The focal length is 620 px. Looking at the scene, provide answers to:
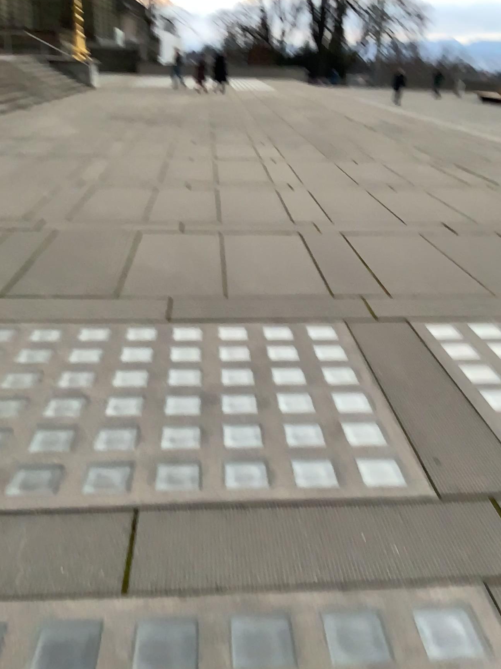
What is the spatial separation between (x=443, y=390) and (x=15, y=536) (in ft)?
6.62

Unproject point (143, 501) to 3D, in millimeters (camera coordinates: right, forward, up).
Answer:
(-380, 2226, -591)

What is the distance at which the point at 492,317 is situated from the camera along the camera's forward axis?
3.90 m

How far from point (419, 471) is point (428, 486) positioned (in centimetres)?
9

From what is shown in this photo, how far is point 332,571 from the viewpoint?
1985 mm

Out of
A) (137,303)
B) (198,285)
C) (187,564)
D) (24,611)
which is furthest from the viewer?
(198,285)

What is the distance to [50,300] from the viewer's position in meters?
3.96

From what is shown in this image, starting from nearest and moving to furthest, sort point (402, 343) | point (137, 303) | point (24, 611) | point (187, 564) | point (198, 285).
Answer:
point (24, 611), point (187, 564), point (402, 343), point (137, 303), point (198, 285)

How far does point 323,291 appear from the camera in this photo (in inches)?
168

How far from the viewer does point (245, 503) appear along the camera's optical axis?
2.23 metres

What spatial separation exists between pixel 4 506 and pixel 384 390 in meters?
1.76

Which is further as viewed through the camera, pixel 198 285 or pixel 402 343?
pixel 198 285

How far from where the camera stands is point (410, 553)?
2.06 m

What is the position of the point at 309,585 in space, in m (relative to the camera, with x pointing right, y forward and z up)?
(0.18, 1.93, -0.77)

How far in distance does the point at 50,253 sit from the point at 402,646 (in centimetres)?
392

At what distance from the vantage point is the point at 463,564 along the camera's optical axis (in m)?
2.02

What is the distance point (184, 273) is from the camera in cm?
449

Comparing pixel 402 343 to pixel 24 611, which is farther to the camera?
pixel 402 343

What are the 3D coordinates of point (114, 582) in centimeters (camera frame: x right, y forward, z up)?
(-42, 193, -76)

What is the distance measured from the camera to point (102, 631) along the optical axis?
5.75ft

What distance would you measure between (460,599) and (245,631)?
0.67m

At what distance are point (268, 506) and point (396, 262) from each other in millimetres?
3019
